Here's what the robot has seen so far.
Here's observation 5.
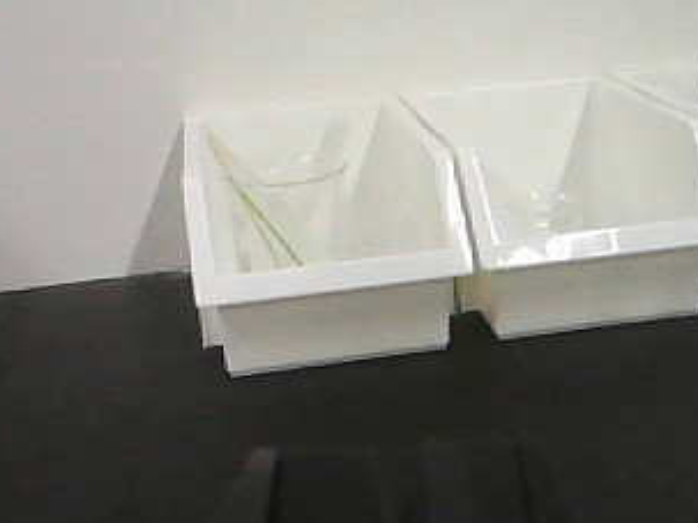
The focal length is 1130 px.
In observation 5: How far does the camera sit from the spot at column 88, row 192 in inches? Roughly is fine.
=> The depth is 32 inches.
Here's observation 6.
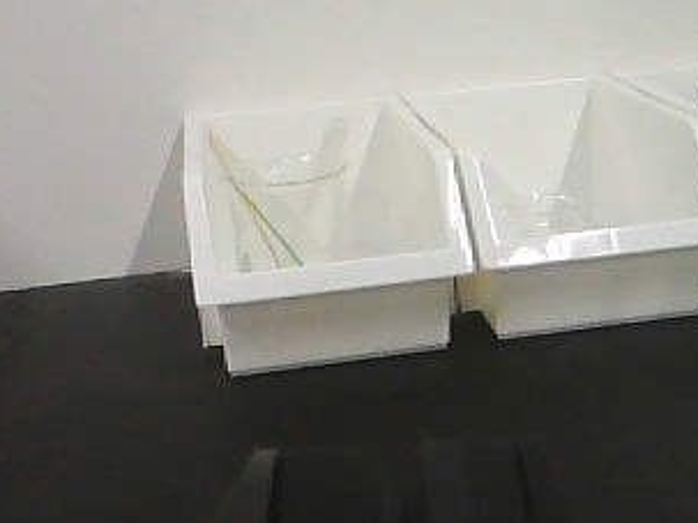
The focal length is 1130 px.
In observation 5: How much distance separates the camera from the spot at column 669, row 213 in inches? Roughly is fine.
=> I'd estimate 28 inches.
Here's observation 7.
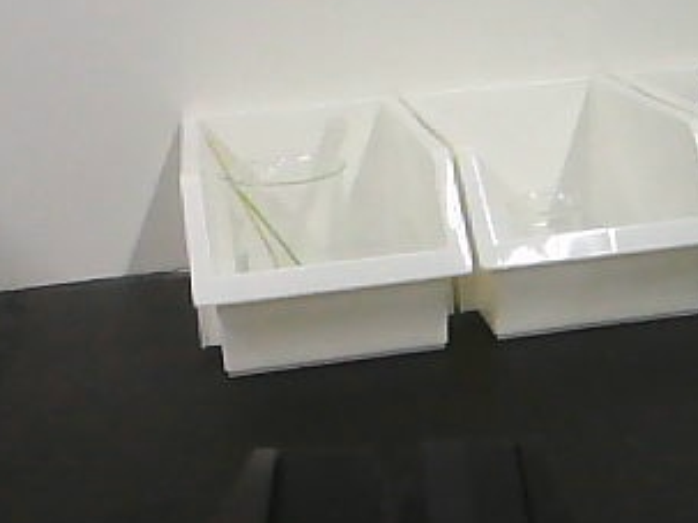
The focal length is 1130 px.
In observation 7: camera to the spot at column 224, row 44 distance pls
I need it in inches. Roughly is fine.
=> About 32 inches.
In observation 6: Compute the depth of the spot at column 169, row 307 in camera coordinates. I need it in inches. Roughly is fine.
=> Maybe 30 inches.
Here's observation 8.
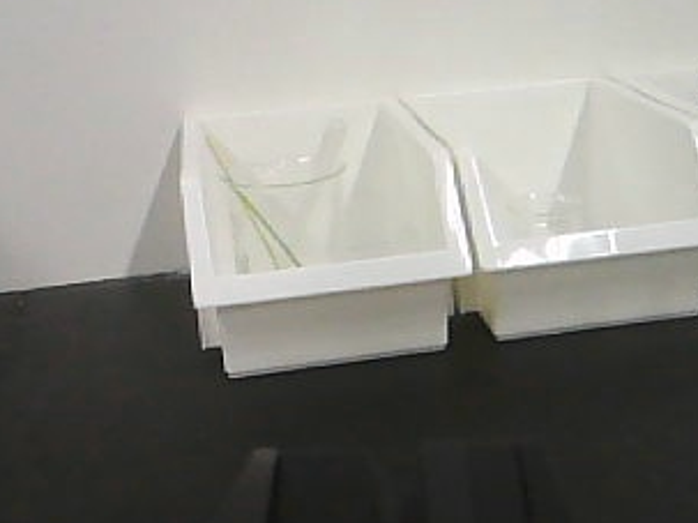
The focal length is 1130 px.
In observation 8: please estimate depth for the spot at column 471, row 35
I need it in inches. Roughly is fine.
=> About 32 inches from the camera.
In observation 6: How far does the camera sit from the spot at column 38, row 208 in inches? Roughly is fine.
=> It's roughly 32 inches from the lens.
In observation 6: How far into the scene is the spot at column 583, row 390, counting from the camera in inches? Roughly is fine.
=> 23 inches from the camera.
